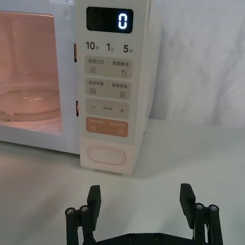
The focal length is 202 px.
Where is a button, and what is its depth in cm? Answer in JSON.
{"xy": [105, 156], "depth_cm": 29.3}
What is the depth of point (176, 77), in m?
0.570
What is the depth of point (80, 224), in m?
0.143
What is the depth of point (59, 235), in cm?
22.0
